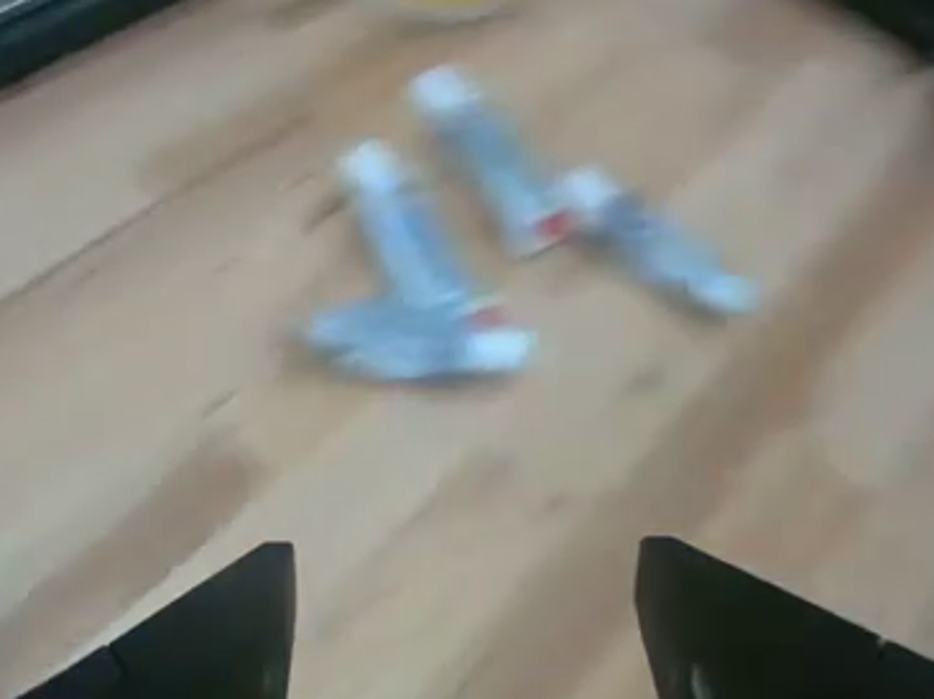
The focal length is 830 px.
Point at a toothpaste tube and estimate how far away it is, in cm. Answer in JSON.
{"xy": [473, 128], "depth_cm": 37.9}
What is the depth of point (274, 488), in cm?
30.8
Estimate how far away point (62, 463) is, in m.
0.30
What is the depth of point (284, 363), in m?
0.33
